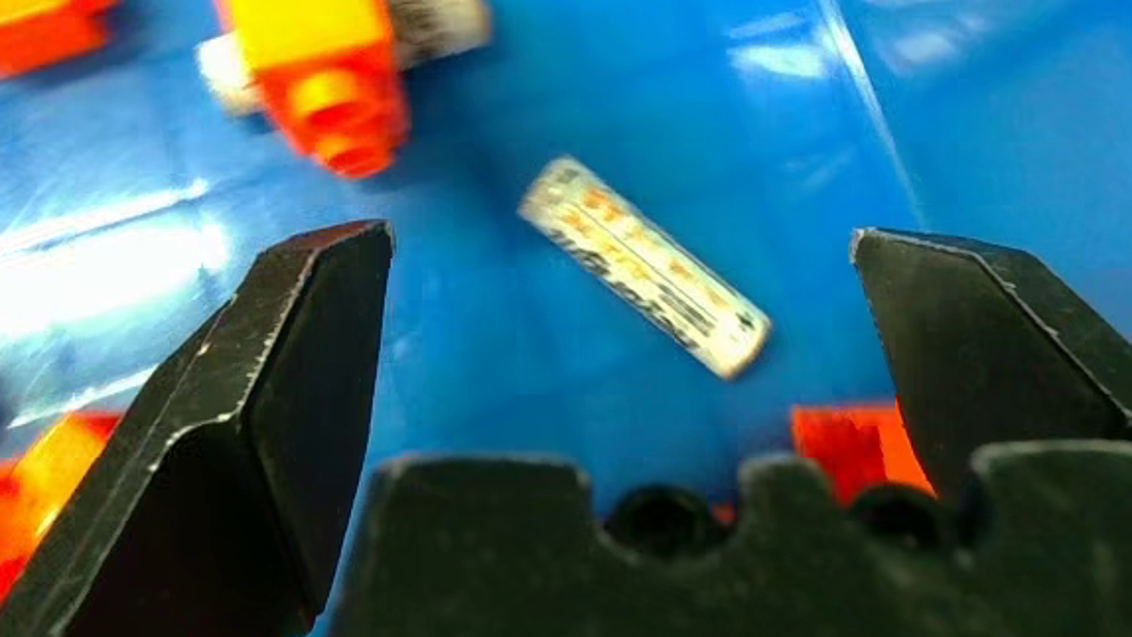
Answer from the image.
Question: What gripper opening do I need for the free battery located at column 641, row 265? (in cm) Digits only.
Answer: 1.4

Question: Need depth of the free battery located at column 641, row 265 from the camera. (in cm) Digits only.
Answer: 13.4

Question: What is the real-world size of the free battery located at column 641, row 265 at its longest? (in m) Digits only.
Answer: 0.050

